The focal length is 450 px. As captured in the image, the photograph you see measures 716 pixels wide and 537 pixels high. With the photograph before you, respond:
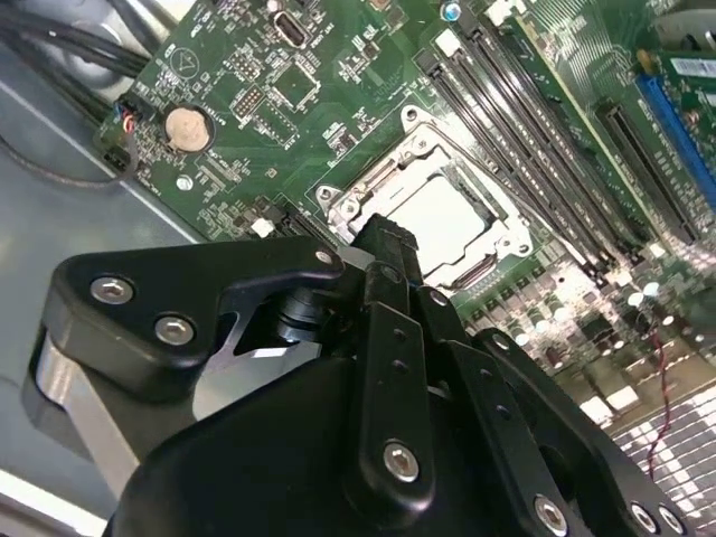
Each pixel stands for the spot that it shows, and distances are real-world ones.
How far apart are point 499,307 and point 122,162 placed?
0.212m

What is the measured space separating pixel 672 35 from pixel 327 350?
0.571ft

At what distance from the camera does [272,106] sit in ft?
0.675

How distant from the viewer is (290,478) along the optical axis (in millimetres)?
62

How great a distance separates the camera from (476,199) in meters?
0.224

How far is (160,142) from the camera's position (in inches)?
8.39

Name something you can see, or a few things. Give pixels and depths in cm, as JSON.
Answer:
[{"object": "cpu", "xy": [446, 219], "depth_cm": 22.4}]

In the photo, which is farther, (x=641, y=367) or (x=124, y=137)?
(x=641, y=367)

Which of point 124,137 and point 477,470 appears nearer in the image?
point 477,470

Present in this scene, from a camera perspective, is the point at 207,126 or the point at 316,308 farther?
the point at 207,126

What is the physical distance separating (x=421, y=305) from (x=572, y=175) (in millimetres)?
143

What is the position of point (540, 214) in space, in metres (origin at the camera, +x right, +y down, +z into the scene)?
(0.096, -0.027, 0.230)

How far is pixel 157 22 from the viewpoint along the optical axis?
20.2 centimetres

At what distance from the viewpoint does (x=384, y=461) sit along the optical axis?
2.48 inches

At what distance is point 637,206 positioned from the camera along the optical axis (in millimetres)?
207

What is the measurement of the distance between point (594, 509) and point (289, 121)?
0.186 meters

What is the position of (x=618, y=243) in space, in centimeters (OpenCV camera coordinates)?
(13.9, -1.2, 23.4)

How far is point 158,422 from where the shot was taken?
0.068 meters
